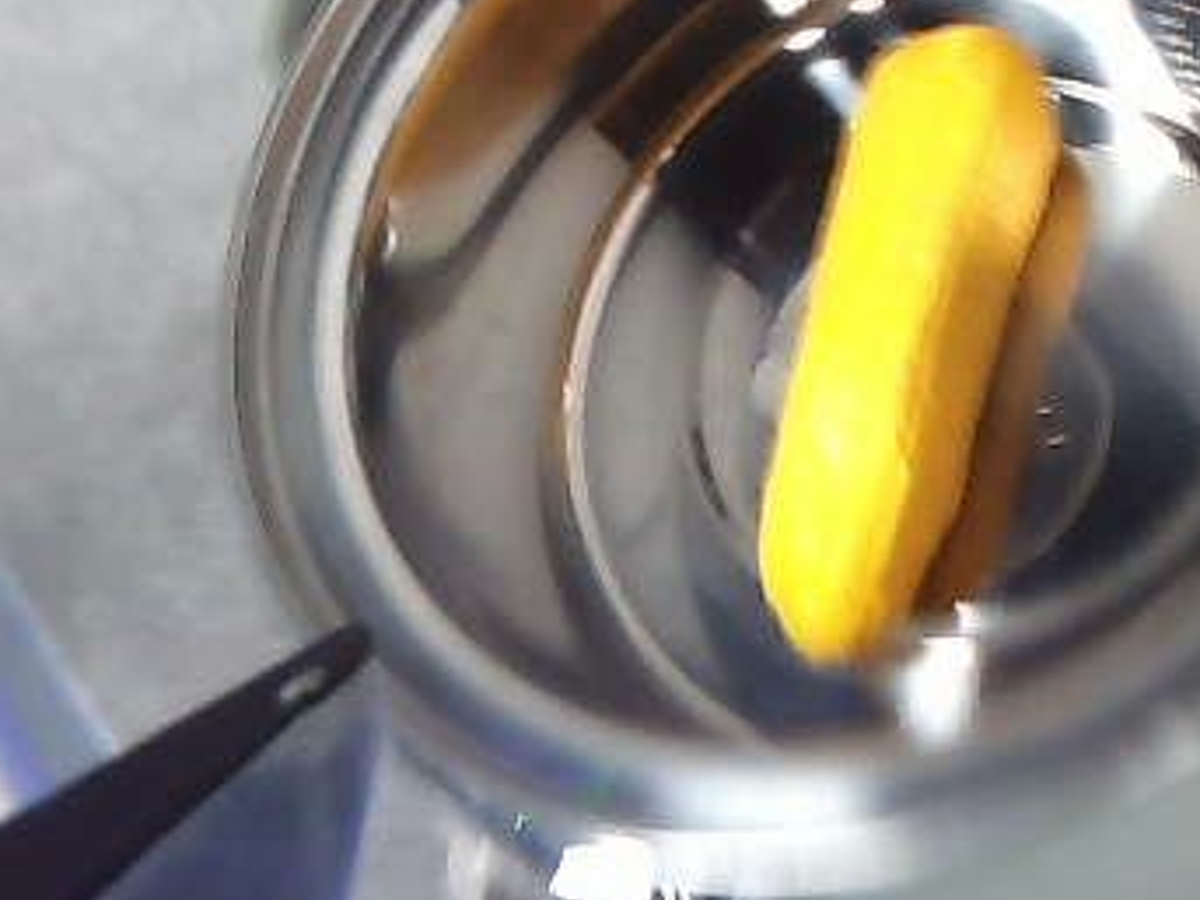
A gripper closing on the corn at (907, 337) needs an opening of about 3.9 cm.
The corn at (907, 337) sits 29.6 cm from the camera.
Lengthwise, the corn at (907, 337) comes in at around 13.1 cm.
